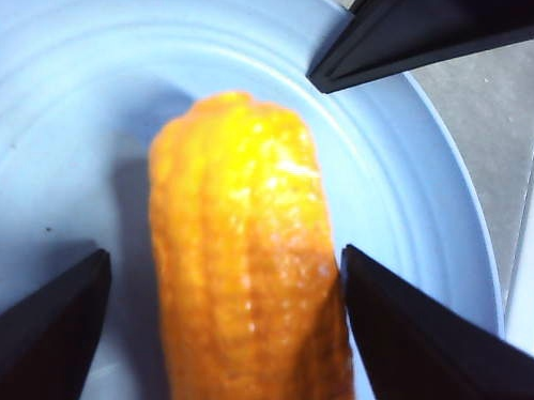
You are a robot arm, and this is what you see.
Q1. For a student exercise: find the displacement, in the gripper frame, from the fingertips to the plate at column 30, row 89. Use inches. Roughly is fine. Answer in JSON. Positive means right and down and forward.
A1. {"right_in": -2, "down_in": -1, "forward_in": 1}

